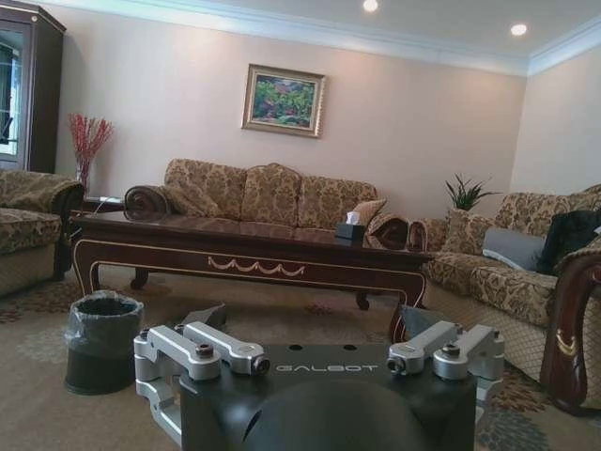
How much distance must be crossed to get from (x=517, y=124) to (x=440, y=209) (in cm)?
127.2

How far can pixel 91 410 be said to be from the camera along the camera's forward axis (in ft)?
3.603

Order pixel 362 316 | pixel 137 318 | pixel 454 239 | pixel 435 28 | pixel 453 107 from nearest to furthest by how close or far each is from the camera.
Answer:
pixel 137 318 < pixel 362 316 < pixel 454 239 < pixel 435 28 < pixel 453 107

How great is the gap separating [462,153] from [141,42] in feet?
11.475

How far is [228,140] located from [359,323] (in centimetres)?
237.8

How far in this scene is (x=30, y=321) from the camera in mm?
1681

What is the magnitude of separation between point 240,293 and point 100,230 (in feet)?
3.722

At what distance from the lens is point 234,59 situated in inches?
145.13

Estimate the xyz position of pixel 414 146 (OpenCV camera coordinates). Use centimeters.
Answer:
(126.0, -86.7, 390.4)

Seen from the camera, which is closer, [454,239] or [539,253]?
[539,253]

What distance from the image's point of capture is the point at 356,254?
1.759 m

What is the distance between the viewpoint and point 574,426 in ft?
4.336

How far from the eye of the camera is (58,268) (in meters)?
2.314

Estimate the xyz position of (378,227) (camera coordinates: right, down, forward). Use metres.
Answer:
(0.671, 0.002, 2.987)

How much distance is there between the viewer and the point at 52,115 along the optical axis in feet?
11.397

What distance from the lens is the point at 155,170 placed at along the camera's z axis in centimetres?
371.5

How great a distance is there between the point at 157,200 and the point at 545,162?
362.9 centimetres

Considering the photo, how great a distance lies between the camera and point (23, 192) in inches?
86.16

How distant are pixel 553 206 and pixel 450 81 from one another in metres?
2.081

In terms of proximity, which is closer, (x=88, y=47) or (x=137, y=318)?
(x=137, y=318)

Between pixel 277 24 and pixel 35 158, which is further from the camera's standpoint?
pixel 277 24

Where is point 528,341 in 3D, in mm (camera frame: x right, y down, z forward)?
(1044, 513, 1638)

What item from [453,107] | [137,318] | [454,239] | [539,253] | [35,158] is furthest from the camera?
[453,107]
